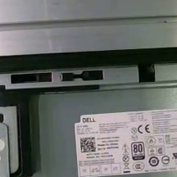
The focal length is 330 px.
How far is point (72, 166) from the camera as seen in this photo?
218 mm

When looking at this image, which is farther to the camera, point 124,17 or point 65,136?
point 124,17

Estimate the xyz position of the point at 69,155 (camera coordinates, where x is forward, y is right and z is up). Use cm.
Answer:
(21.9, -1.3, -4.6)

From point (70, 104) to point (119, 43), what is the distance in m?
0.19

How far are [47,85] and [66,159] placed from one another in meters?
0.05

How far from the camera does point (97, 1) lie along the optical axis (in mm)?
394

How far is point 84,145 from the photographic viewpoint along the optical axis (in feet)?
0.72

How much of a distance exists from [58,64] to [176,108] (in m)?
0.09

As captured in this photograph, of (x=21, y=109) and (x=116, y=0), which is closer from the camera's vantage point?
(x=21, y=109)

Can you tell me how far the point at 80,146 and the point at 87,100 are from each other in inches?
1.25

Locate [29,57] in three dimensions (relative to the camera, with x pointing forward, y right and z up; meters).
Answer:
(0.214, -0.039, 0.021)

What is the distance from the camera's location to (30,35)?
38.5 cm

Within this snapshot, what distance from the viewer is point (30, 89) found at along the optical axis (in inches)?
8.39

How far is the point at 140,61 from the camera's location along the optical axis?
0.710 feet

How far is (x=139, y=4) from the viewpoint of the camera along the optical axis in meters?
0.40

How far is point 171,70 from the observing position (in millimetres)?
218

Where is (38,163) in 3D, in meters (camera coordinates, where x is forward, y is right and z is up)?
(0.216, -0.034, -0.051)

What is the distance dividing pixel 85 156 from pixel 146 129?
46mm

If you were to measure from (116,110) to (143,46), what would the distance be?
0.611 feet

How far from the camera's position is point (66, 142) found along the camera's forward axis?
0.719ft

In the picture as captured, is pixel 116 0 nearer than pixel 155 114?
No
